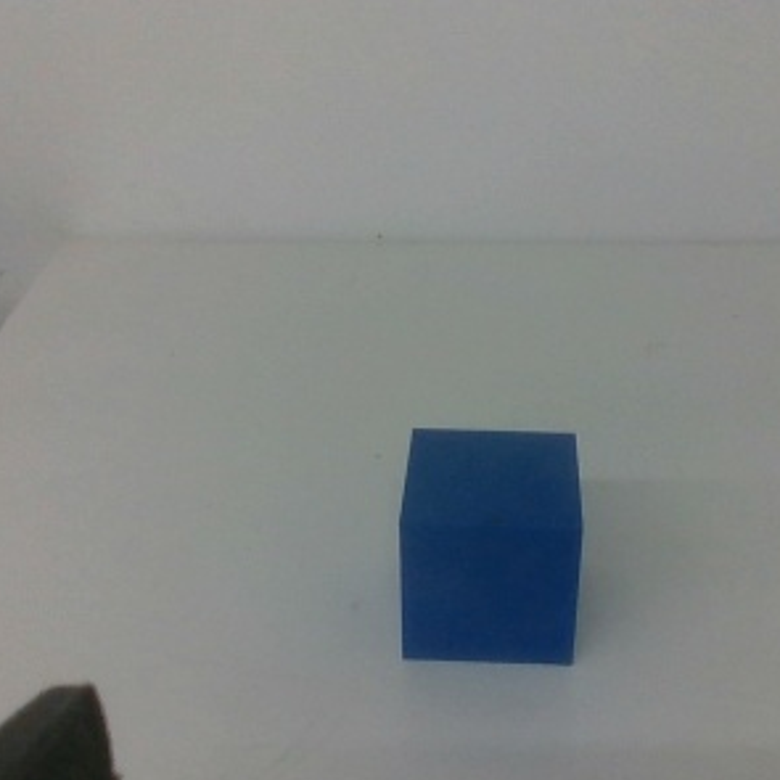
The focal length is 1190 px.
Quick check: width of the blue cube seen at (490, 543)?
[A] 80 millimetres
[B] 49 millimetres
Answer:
B
